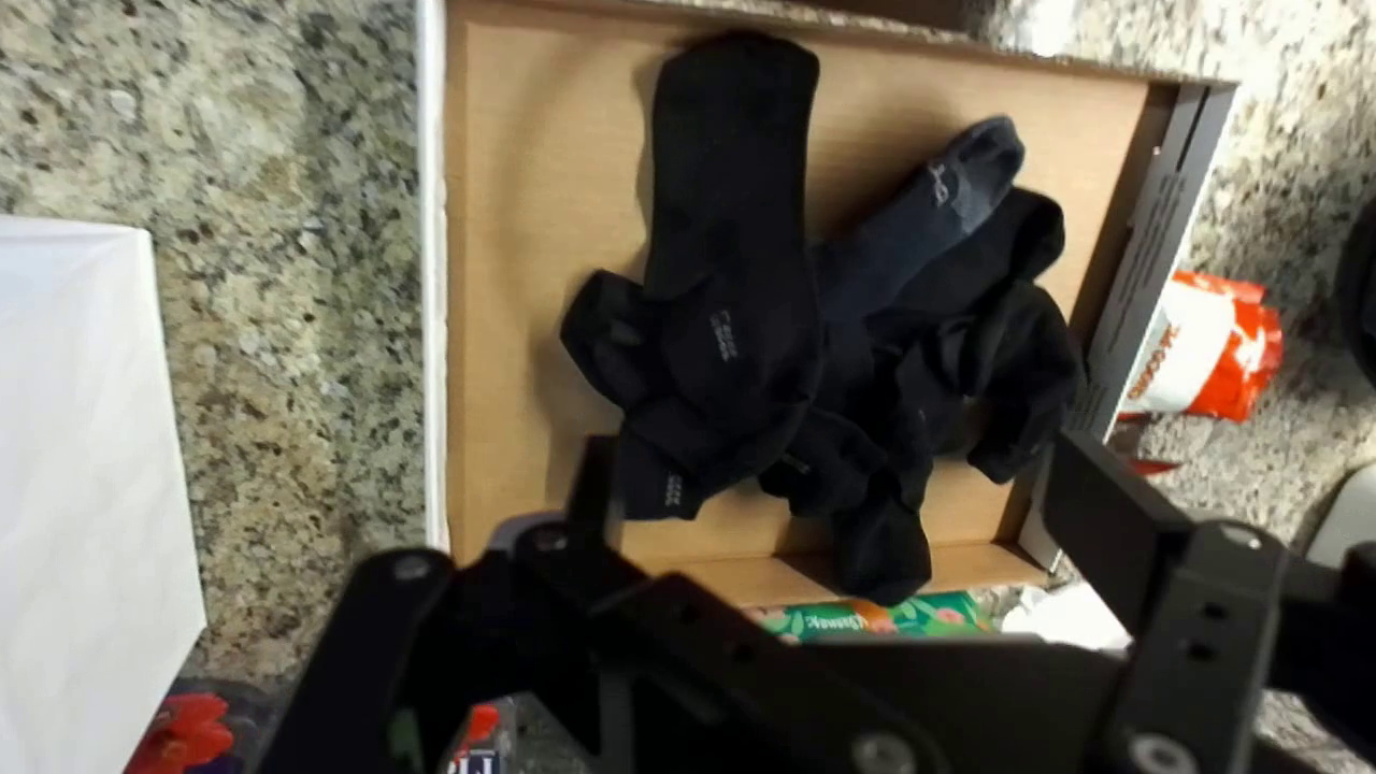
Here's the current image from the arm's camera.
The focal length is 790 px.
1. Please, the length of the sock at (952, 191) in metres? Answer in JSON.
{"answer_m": 0.130}
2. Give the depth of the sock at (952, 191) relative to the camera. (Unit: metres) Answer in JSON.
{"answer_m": 0.400}
